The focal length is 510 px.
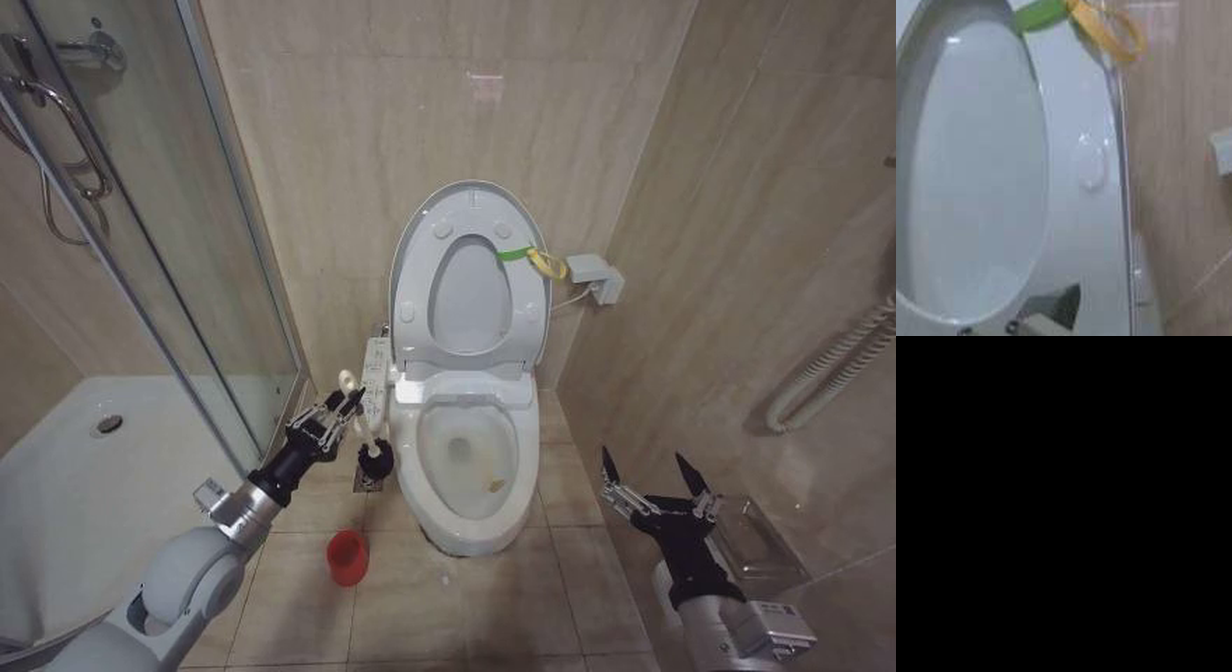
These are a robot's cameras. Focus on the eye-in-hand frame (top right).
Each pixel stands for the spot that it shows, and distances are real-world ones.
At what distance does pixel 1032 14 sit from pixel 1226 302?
0.562m

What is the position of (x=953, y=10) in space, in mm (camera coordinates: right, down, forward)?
(-134, -150, 672)

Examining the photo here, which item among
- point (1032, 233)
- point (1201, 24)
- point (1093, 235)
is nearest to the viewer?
point (1093, 235)

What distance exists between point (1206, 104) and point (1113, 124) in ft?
1.271

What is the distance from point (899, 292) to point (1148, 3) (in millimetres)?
541

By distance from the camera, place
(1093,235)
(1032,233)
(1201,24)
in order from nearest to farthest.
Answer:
(1093,235), (1032,233), (1201,24)

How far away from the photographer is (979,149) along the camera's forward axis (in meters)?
0.668

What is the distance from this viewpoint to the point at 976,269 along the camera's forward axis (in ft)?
2.180

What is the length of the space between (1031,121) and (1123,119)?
13.1 cm

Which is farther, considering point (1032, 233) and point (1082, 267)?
point (1032, 233)

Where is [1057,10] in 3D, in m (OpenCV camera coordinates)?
(-0.006, -0.141, 0.608)

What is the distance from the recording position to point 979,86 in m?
0.670

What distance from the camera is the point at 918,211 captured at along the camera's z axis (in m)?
0.674

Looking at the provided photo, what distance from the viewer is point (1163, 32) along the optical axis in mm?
899

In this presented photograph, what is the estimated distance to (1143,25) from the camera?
0.895 metres

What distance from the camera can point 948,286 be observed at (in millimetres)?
667

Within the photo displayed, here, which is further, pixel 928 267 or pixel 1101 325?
pixel 928 267

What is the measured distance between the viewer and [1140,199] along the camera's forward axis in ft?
3.035

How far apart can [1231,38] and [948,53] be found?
1.622 ft

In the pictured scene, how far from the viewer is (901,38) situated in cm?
65.4

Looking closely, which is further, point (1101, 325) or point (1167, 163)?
point (1167, 163)

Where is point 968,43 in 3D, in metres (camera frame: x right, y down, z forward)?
(-0.116, -0.120, 0.675)

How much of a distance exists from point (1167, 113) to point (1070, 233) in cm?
40.7
